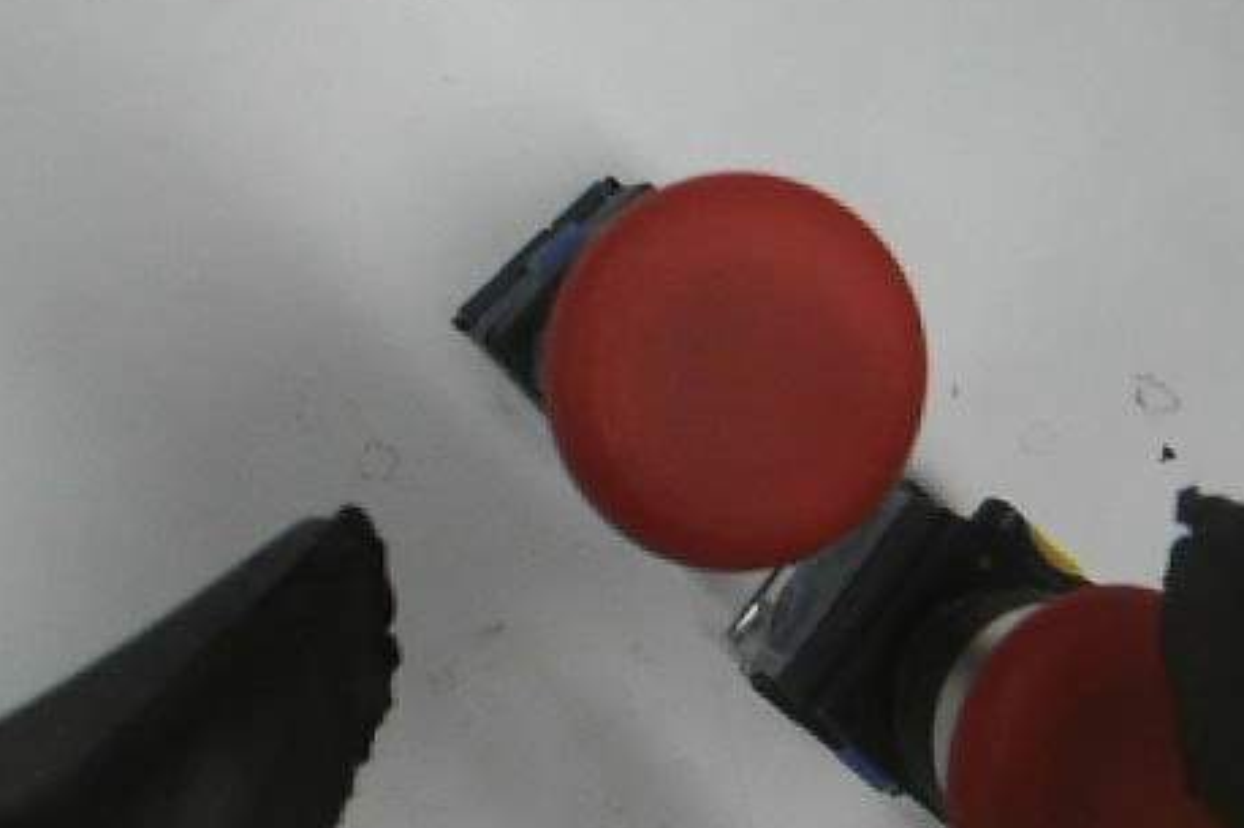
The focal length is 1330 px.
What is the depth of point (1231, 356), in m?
0.24
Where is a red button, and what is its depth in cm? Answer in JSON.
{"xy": [734, 348], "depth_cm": 12.8}
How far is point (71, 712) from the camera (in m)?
0.08
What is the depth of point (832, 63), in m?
0.21
